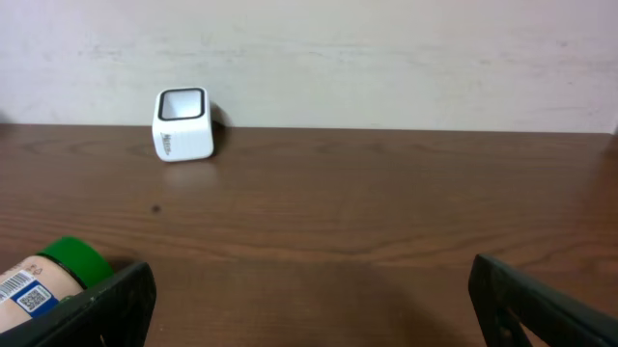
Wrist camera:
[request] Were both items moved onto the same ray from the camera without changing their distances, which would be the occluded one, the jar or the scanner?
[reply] The scanner.
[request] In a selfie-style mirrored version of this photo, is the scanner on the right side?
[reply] Yes.
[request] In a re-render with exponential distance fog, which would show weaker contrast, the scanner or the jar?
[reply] The scanner.
